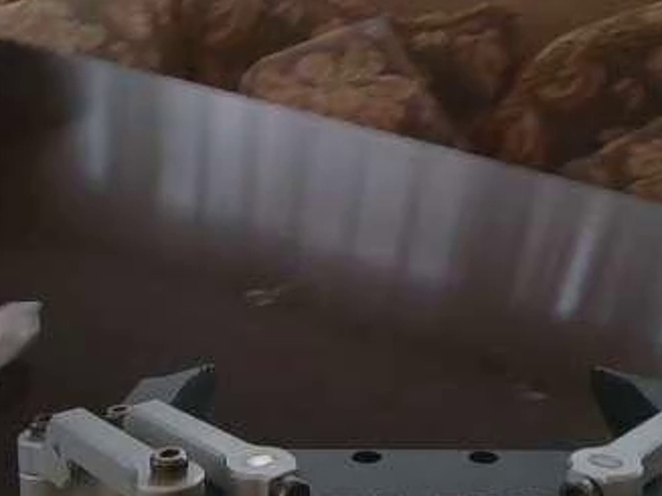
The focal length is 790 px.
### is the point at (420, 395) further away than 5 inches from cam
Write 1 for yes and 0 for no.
1

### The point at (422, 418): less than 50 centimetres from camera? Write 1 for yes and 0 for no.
1

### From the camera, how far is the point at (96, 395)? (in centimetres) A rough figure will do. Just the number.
29

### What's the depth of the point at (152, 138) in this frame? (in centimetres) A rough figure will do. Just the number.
49

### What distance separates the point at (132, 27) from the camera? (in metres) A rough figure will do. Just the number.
1.50

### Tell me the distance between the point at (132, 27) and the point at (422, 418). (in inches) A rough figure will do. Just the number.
54

